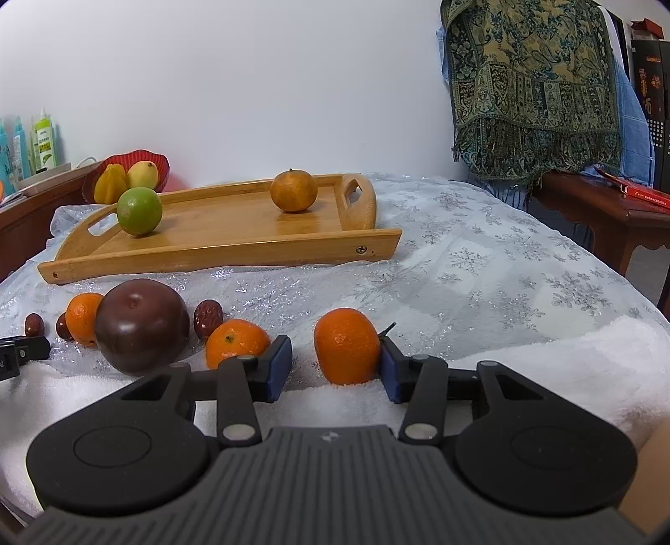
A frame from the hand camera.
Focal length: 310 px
Operator: Which has the lower depth value, the spot at (574, 198) or the spot at (250, 152)? Use a full sentence.
Robot: In the depth comparison of the spot at (574, 198) and the spot at (250, 152), the closer one is the spot at (574, 198).
Operator: Give me the range from the camera to the spot at (151, 315). I need it in cm. Round it. Use a full sentence.
Robot: From the viewpoint of this photo, the spot at (151, 315) is 15 cm away.
Operator: which is deeper the spot at (198, 151) or the spot at (350, 236)
Use a full sentence.
Robot: Of the spot at (198, 151) and the spot at (350, 236), the more distant from the viewpoint is the spot at (198, 151).
Operator: Now find how far the spot at (208, 58) is from the spot at (198, 151). I need it in cm. Round it. Use a full sentence.
Robot: A straight line from the spot at (198, 151) to the spot at (208, 58) would be 25 cm long.
Operator: The spot at (463, 204) and the spot at (208, 58): which is further from the camera? Use a full sentence.
Robot: Looking at the spot at (463, 204) and the spot at (208, 58), the one further back is the spot at (208, 58).
Operator: Could you tell me how far apart the spot at (151, 315) and the spot at (350, 236) really are? I need it in cm. Round it. Use a full sentence.
Robot: The segment joining the spot at (151, 315) and the spot at (350, 236) has a length of 15 cm.
Operator: How far do you reckon the spot at (463, 204) is from the spot at (250, 152)? I need it in cm. Round it. Use a full sentence.
Robot: The distance of the spot at (463, 204) from the spot at (250, 152) is about 54 cm.
